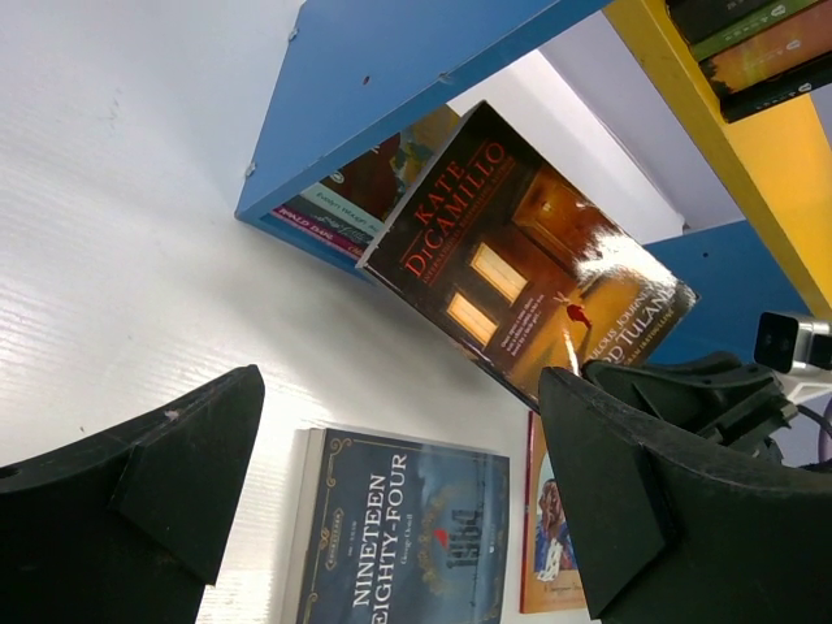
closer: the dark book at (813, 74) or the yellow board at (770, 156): dark book
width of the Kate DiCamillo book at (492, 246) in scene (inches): 5.1
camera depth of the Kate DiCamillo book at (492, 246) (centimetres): 31.6
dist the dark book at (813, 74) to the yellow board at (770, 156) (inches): 3.6
